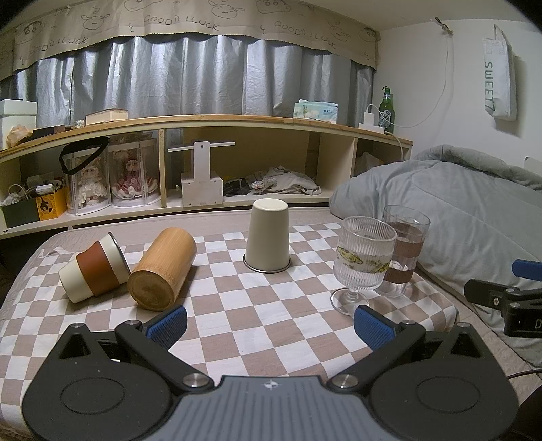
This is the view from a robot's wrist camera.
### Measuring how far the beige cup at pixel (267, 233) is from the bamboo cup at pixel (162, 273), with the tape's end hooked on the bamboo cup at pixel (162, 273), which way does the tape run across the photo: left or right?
right

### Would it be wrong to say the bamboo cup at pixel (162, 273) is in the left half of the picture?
no

